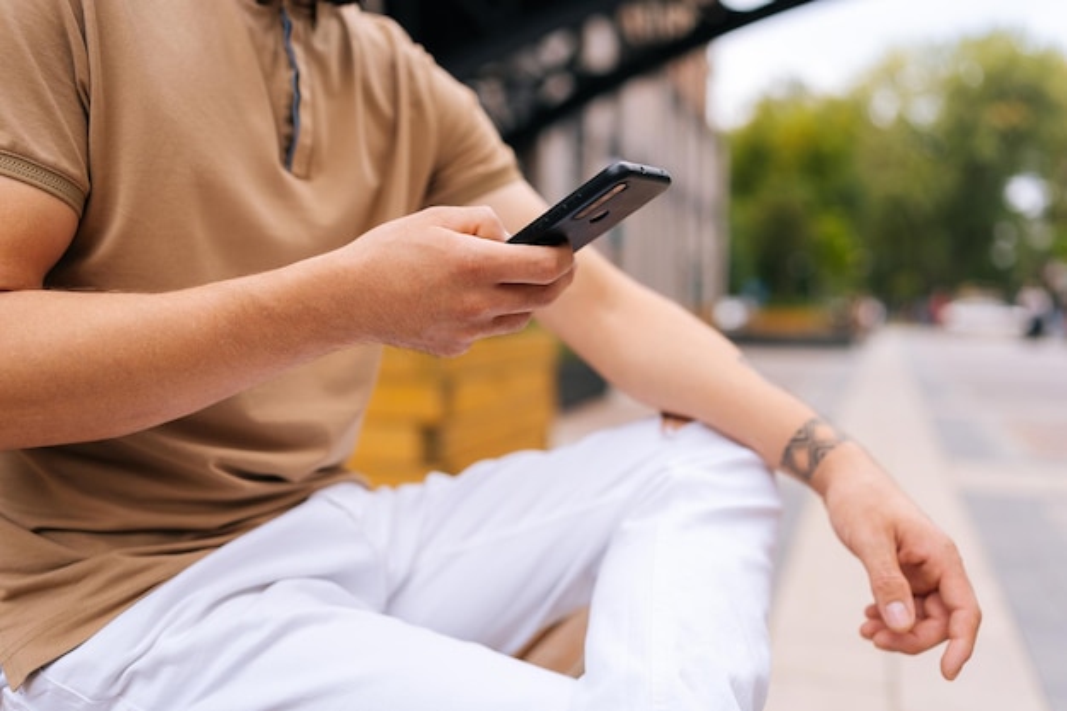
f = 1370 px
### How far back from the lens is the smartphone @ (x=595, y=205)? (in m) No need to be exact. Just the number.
0.87

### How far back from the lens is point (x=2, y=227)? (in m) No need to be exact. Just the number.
0.86

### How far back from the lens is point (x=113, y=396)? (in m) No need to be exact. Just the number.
0.87

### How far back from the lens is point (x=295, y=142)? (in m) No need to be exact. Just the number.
1.02

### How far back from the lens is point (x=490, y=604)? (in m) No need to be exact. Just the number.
1.09

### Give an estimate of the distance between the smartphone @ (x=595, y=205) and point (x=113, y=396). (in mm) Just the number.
330

